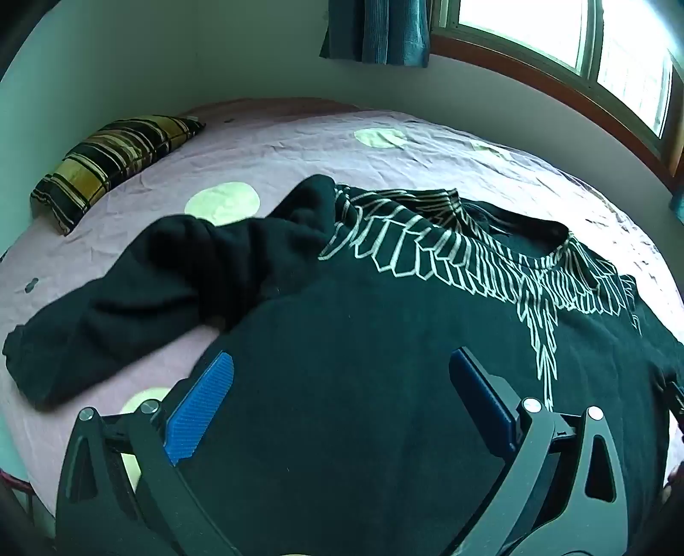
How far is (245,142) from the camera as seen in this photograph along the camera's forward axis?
0.431m

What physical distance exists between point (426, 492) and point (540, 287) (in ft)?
0.773

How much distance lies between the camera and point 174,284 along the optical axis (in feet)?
0.546

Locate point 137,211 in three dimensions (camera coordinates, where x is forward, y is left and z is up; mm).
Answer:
(291, 297, 97)

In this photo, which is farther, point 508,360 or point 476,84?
point 476,84

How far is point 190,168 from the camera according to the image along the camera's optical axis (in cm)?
36.6

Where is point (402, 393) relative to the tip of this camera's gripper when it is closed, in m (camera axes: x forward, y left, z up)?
(0.030, -0.041, -0.042)

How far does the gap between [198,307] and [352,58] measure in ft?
2.015

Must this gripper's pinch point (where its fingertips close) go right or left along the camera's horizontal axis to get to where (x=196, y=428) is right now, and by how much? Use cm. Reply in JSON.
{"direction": "left", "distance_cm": 5.0}

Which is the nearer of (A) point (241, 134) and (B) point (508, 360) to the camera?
(B) point (508, 360)

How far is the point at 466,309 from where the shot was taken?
8.36 inches

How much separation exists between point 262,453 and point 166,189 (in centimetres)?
38.0

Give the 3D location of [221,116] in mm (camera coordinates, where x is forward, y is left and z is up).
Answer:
(543, 312, 418)

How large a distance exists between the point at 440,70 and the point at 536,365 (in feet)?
2.509

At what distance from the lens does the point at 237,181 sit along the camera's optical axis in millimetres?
337

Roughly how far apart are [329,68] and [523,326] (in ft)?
2.698

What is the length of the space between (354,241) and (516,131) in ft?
2.374

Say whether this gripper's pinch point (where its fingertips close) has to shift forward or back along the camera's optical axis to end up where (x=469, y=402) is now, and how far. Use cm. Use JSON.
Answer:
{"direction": "back", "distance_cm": 4.5}

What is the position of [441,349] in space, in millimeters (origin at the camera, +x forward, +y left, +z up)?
(186, -76, -54)

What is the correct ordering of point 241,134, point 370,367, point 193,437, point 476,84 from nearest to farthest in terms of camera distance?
point 193,437 < point 370,367 < point 241,134 < point 476,84

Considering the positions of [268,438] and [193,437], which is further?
[268,438]

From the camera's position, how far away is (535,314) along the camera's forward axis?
0.212 meters

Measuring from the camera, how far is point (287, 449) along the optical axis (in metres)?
0.130

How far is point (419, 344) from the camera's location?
0.615ft

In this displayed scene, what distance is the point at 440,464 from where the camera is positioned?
0.126m

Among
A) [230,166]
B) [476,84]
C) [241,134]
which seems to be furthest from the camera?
[476,84]

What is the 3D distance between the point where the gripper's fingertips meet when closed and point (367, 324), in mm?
68
